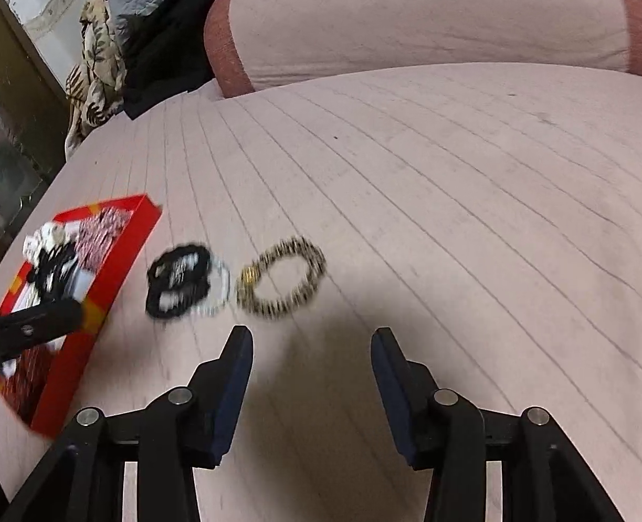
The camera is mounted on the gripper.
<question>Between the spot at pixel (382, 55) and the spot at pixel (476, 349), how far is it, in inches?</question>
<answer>16.1</answer>
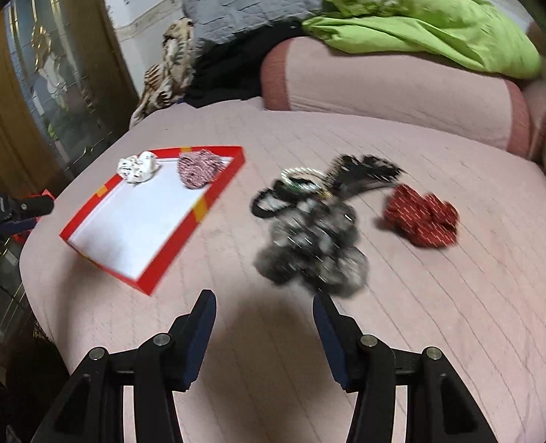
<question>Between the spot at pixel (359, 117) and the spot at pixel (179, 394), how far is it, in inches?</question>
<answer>22.6</answer>
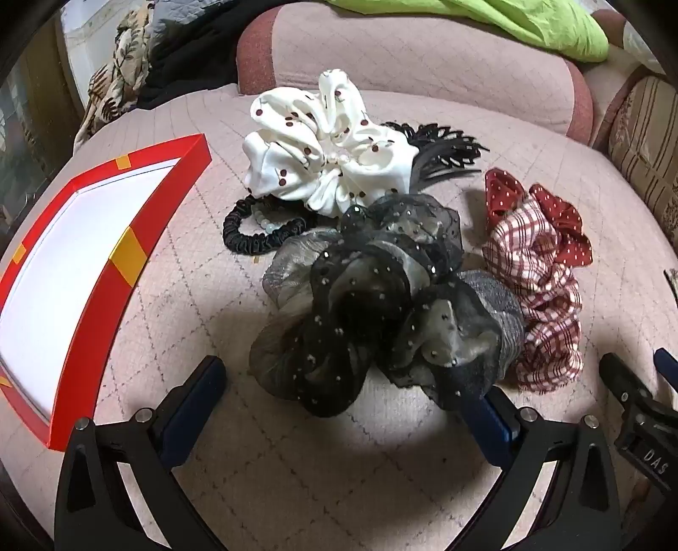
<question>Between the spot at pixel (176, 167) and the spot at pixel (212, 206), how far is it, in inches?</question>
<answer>1.9</answer>
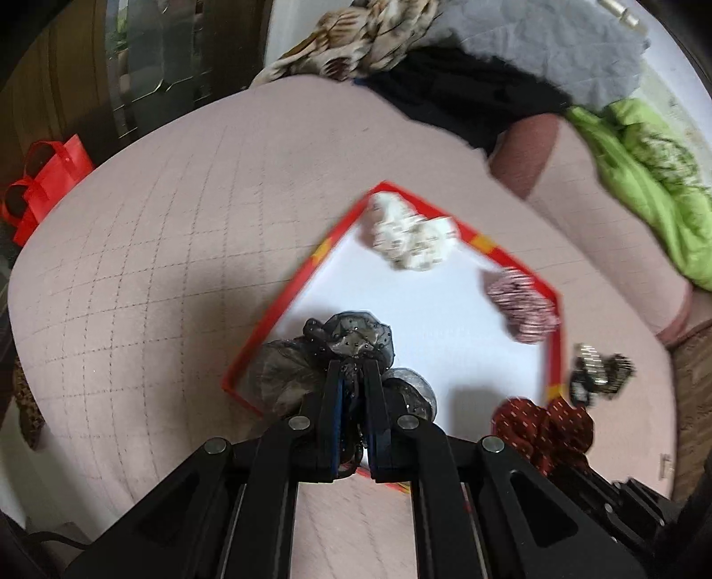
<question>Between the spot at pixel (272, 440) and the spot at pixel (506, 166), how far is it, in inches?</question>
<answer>24.3</answer>
